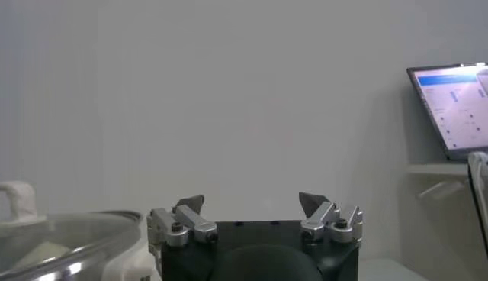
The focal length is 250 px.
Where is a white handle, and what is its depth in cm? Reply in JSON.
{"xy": [19, 190], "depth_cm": 24.5}
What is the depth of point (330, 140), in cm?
65.9
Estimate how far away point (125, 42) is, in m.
0.62
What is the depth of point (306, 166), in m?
0.65
